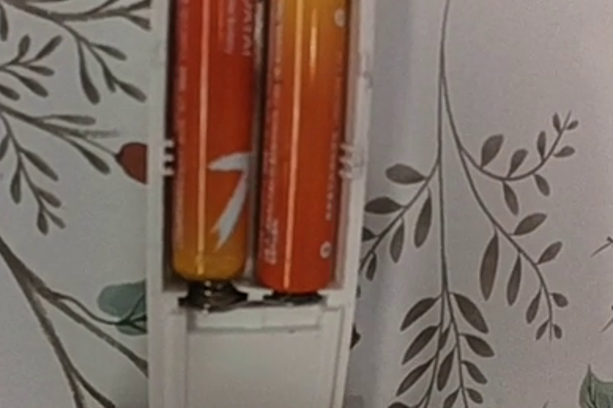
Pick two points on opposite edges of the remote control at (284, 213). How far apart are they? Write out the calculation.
True size ≈ 2.9 cm
Edges: (149, 210), (362, 216)
Size in pixels = √((362 - 149)² + (216 - 210)²) = 213 px
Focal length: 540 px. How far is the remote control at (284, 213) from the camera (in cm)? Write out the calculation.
Distance from the camera = focal length × true size / size in pixels = 540 × 2.9 / 213 = 7.4 cm
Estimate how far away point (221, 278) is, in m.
0.071
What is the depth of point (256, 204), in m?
0.071
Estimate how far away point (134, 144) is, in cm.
8.7
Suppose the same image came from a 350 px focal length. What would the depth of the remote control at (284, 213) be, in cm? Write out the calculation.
Distance from the camera = focal length × true size / size in pixels = 350 × 2.9 / 213 = 4.8 cm
